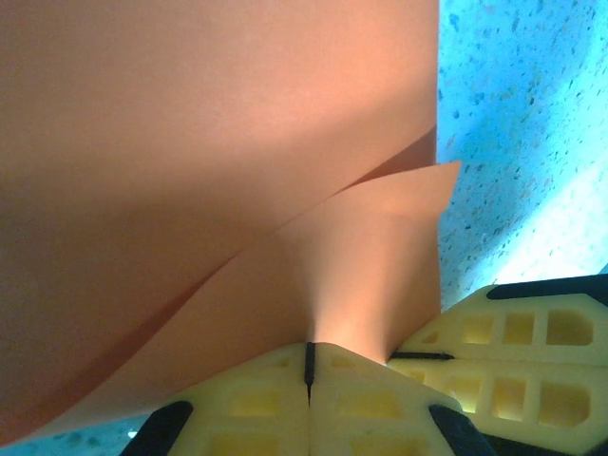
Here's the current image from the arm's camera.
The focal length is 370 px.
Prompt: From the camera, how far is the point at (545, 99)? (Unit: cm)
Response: around 11.1 centimeters

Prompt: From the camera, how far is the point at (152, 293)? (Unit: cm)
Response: around 6.1 centimeters

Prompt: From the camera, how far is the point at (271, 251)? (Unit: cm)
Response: around 7.1 centimeters

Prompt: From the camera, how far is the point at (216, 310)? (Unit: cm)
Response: around 6.9 centimeters

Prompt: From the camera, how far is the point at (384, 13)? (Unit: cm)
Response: around 6.5 centimeters

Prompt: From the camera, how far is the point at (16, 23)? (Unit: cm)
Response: around 4.0 centimeters

